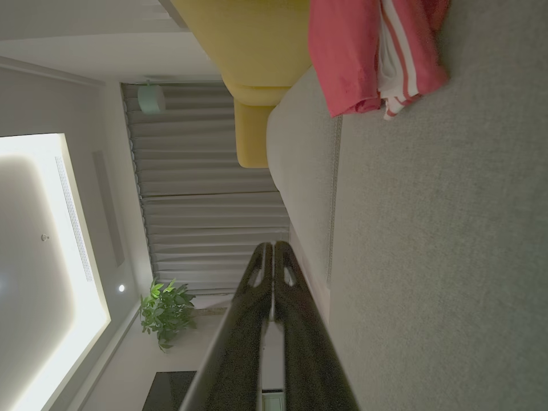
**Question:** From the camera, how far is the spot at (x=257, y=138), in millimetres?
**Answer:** That's 2708 mm.

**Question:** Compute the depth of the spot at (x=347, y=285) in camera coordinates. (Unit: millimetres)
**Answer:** I'd say 340 mm.

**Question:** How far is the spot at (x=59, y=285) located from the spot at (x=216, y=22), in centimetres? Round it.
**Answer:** Somewhere around 257 cm.

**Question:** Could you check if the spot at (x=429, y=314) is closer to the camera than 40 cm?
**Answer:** Yes.

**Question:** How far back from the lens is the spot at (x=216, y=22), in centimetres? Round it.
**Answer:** I'd estimate 58 cm.

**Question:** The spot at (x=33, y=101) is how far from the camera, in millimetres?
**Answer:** 2291 mm from the camera.

